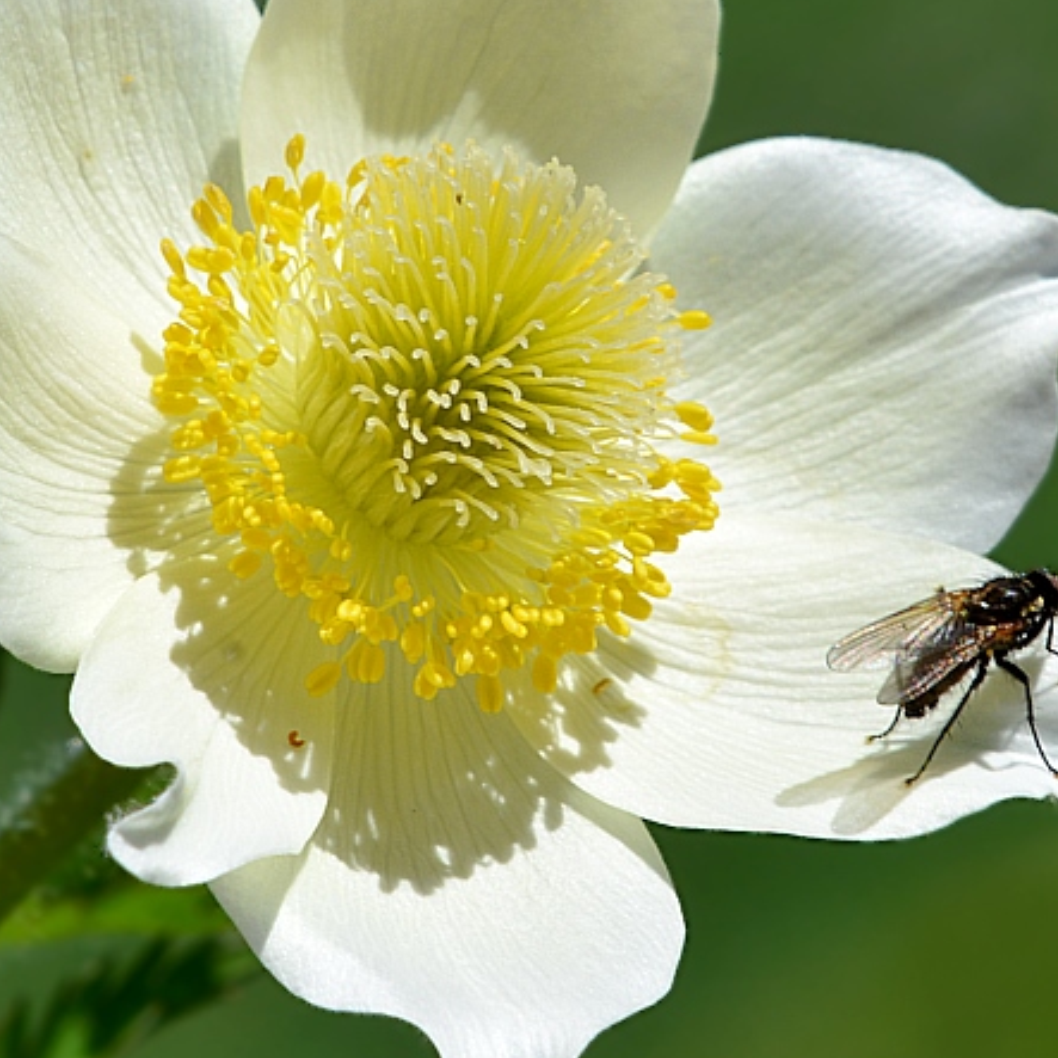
open gripper how much for the flower center, in centimeters?
Answer: 2.0 centimetres
What distance separates the flower petal @ <815, 722> from the camera, in centimeters?
Answer: 12.0 centimetres
Distance, the white flower @ <452, 397> to the flower center @ <435, 414>, in centimeters?
Answer: 0.1 centimetres
